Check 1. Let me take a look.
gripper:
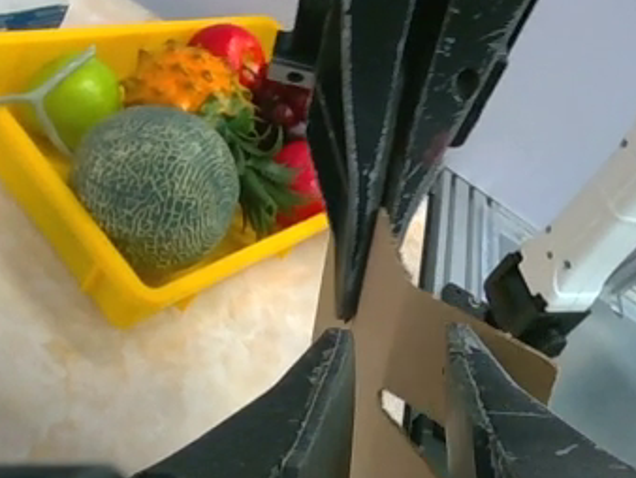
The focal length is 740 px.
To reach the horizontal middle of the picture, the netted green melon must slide right.
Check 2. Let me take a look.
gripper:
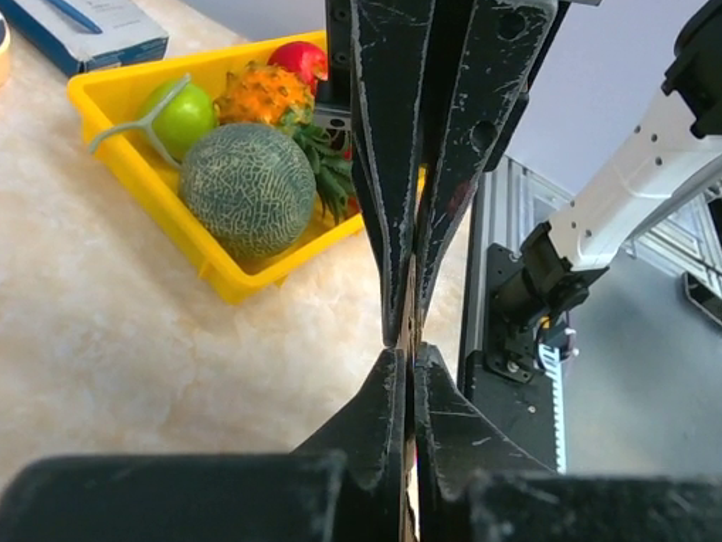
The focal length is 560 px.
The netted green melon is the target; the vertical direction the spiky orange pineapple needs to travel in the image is down.
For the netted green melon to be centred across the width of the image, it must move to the right.
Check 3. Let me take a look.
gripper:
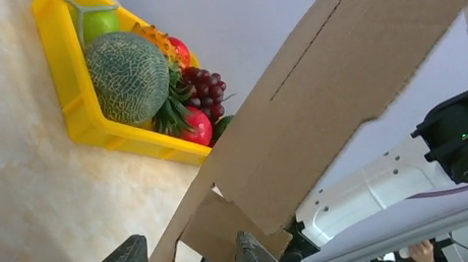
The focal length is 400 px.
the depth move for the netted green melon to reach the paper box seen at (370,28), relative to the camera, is closer
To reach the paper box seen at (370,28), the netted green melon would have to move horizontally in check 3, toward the right.
